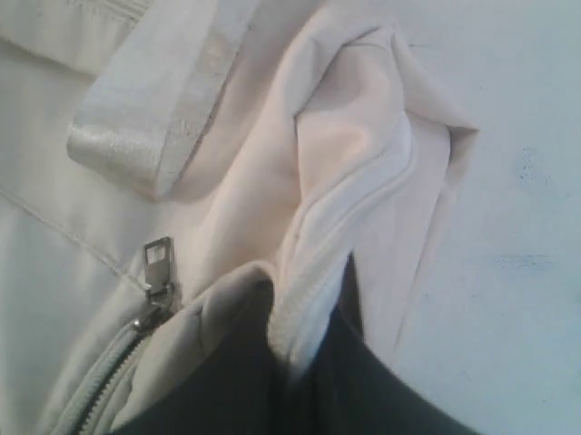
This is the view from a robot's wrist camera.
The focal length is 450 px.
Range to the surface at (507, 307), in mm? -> The camera is 247 mm from the surface at (507, 307).
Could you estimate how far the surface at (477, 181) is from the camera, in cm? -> It's about 24.5 cm away.
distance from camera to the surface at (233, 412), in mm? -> It's about 63 mm away.
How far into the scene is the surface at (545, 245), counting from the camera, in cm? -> Somewhere near 23.8 cm.
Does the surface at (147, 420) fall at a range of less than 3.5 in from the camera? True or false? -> True
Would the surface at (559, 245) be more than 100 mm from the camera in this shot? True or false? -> True
